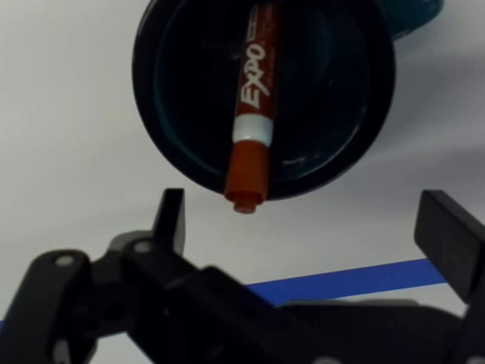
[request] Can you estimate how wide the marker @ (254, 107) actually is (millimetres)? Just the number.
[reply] 17
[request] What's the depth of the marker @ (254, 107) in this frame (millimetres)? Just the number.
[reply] 185
